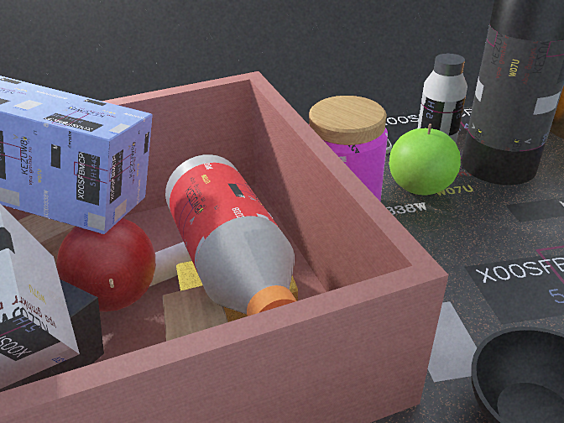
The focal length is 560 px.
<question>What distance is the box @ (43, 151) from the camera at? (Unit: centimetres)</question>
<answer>It's roughly 36.1 centimeters from the lens.</answer>
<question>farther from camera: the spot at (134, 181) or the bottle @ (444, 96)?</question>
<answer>I'd go with the bottle @ (444, 96).</answer>
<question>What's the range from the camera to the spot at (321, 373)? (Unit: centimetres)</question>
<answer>I'd say 31.7 centimeters.</answer>
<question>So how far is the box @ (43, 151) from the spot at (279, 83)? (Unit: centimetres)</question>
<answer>Somewhere around 70.6 centimeters.</answer>
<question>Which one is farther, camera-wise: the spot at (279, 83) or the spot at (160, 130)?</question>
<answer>My answer is the spot at (279, 83).</answer>
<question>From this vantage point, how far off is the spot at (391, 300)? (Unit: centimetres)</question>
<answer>About 30.2 centimeters from the camera.</answer>
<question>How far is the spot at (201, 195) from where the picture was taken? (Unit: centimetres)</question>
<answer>It's roughly 39.3 centimeters from the lens.</answer>
